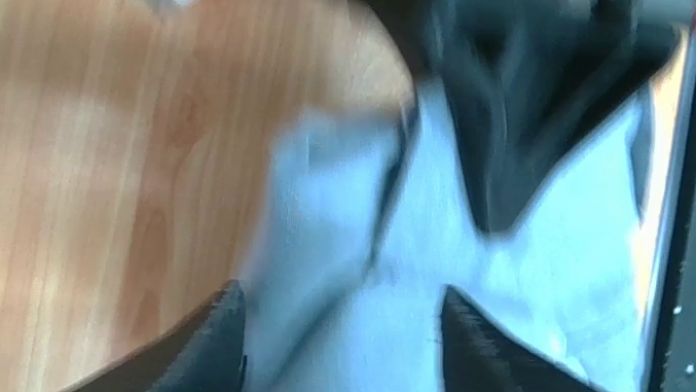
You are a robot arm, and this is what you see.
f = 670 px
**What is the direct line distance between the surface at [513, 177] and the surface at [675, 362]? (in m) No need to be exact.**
0.24 m

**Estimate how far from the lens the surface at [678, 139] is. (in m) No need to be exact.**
0.37 m

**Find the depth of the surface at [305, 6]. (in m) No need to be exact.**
0.25 m

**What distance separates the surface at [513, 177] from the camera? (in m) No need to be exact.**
0.19 m

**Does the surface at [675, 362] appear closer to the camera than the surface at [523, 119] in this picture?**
no

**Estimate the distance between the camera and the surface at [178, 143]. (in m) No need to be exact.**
0.23 m

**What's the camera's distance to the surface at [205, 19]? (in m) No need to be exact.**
0.24 m

